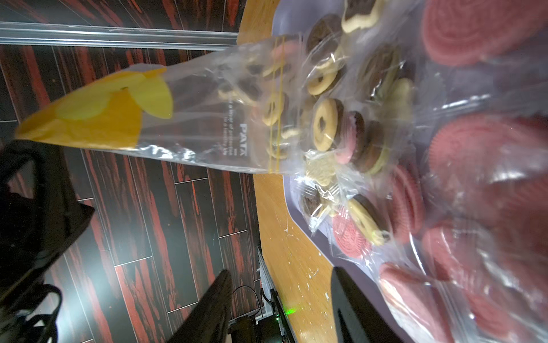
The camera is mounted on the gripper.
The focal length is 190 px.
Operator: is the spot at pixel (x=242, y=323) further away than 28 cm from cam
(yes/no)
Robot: Yes
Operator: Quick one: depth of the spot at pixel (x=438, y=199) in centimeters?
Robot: 8.8
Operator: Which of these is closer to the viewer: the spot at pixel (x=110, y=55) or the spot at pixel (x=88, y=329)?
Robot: spot at pixel (x=110, y=55)
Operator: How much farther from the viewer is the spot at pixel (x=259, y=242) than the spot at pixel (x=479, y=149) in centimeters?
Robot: 76.1
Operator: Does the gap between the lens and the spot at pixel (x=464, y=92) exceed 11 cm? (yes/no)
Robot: No
